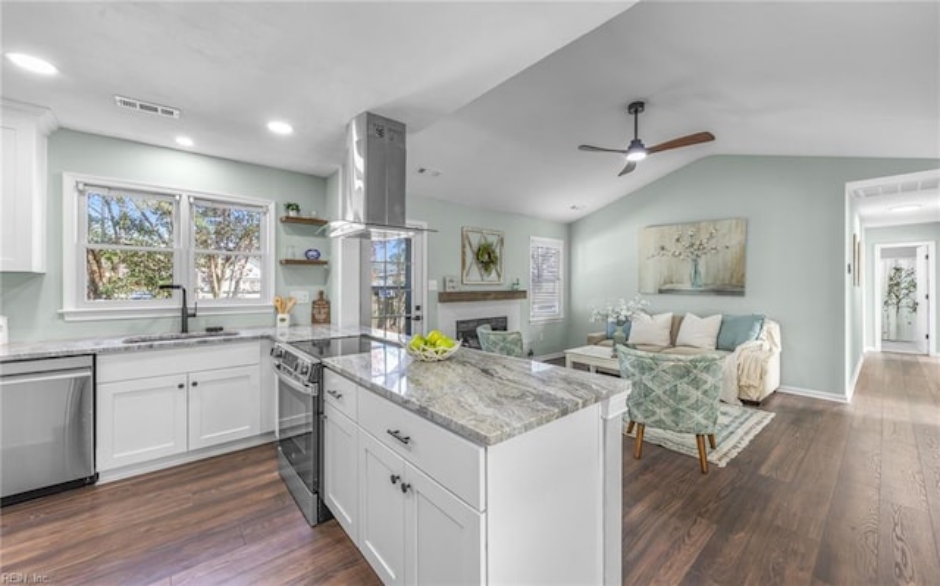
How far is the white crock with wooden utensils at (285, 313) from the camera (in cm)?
339.8
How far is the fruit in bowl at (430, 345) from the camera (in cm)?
196.1
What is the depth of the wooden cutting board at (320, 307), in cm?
365.0
